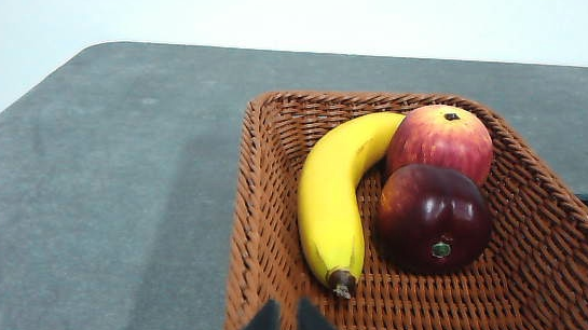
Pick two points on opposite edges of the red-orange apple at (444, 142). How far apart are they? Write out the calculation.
True size ≈ 6.5 cm
Edges: (393, 136), (493, 149)
Size in pixels = √((493 - 393)² + (149 - 136)²) = 101 px
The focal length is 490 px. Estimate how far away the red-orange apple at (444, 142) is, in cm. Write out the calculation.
Depth = focal length × true size / size in pixels = 490 × 6.5 / 101 = 31.5 cm
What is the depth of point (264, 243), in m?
0.251
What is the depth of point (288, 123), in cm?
38.8
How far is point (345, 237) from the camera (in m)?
0.264
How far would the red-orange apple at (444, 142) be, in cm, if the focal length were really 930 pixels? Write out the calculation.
Depth = focal length × true size / size in pixels = 930 × 6.5 / 101 = 59.9 cm
